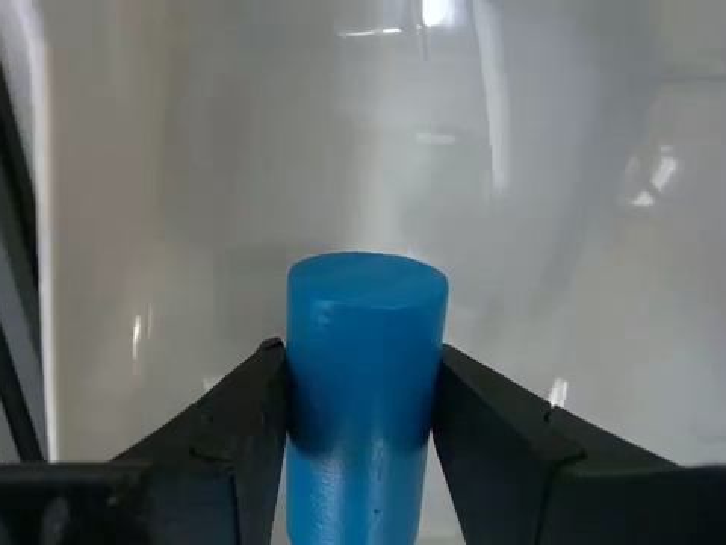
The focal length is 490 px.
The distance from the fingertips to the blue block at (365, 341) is 1.0 in.
